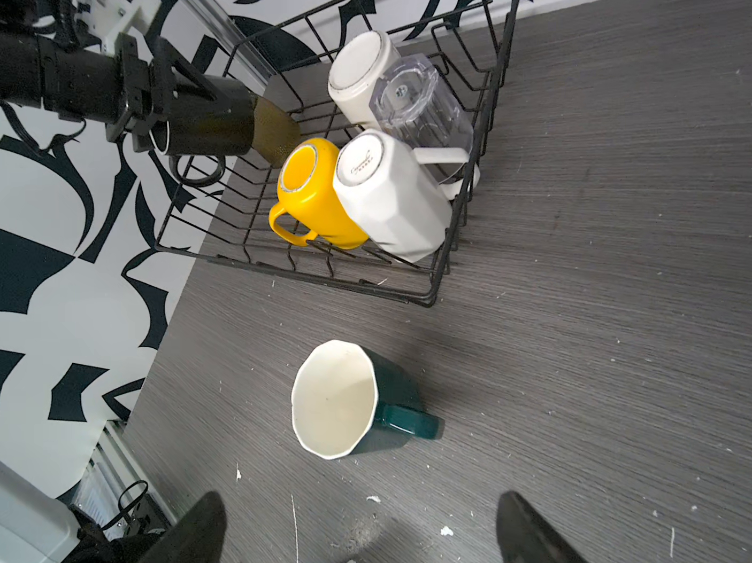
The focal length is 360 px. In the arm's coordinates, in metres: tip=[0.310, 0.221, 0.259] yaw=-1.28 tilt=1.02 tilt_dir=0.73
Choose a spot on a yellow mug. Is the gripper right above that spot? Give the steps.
Yellow mug: at (308, 198)
Where the gripper would land: (547, 488)
Error right in the picture ≈ -0.143 m
Error up in the picture ≈ 0.232 m
Picture right, in the arm's axes = (cos(yaw), sin(yaw)) = (cos(-1.28), sin(-1.28)) = (0.287, -0.958)
Picture up, in the arm's axes = (-sin(yaw), cos(yaw)) = (0.958, 0.287)
Move = error right * picture right + error up * picture up = -0.143 * (0.287, -0.958) + 0.232 * (0.958, 0.287) = (0.181, 0.204) m
Target = tip + move = (0.310, 0.221) + (0.181, 0.204) = (0.491, 0.425) m
Distance to move = sqrt(0.181^2 + 0.204^2) = 0.273 m
Lined up (within 0.02 m)? 0.273 >= 0.02, so no
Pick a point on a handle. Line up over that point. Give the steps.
Handle: at (404, 419)
Where the gripper would land: (547, 488)
Error right in the picture ≈ -0.067 m
Error up in the picture ≈ 0.042 m
Picture right, in the arm's axes = (cos(yaw), sin(yaw)) = (cos(-1.28), sin(-1.28)) = (0.287, -0.958)
Picture up, in the arm's axes = (-sin(yaw), cos(yaw)) = (0.958, 0.287)
Move = error right * picture right + error up * picture up = -0.067 * (0.287, -0.958) + 0.042 * (0.958, 0.287) = (0.021, 0.076) m
Target = tip + move = (0.310, 0.221) + (0.021, 0.076) = (0.331, 0.297) m
Distance to move = sqrt(0.021^2 + 0.076^2) = 0.079 m
Lined up already (within 0.02 m)? 0.079 >= 0.02, so no
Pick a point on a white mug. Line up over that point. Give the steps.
White mug: at (393, 201)
Where the gripper would land: (547, 488)
Error right in the picture ≈ -0.054 m
Error up in the picture ≈ 0.195 m
Picture right, in the arm's axes = (cos(yaw), sin(yaw)) = (cos(-1.28), sin(-1.28)) = (0.287, -0.958)
Picture up, in the arm's axes = (-sin(yaw), cos(yaw)) = (0.958, 0.287)
Move = error right * picture right + error up * picture up = -0.054 * (0.287, -0.958) + 0.195 * (0.958, 0.287) = (0.171, 0.108) m
Target = tip + move = (0.310, 0.221) + (0.171, 0.108) = (0.481, 0.329) m
Distance to move = sqrt(0.171^2 + 0.108^2) = 0.202 m
Lined up already (within 0.02 m)? 0.202 >= 0.02, so no
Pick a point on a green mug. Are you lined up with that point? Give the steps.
Green mug: at (340, 390)
Where the gripper would land: (547, 488)
Error right in the picture ≈ -0.149 m
Error up in the picture ≈ 0.075 m
Picture right, in the arm's axes = (cos(yaw), sin(yaw)) = (cos(-1.28), sin(-1.28)) = (0.287, -0.958)
Picture up, in the arm's axes = (-sin(yaw), cos(yaw)) = (0.958, 0.287)
Move = error right * picture right + error up * picture up = -0.149 * (0.287, -0.958) + 0.075 * (0.958, 0.287) = (0.029, 0.164) m
Target = tip + move = (0.310, 0.221) + (0.029, 0.164) = (0.339, 0.385) m
Distance to move = sqrt(0.029^2 + 0.164^2) = 0.167 m
Lined up (within 0.02 m)? 0.167 >= 0.02, so no
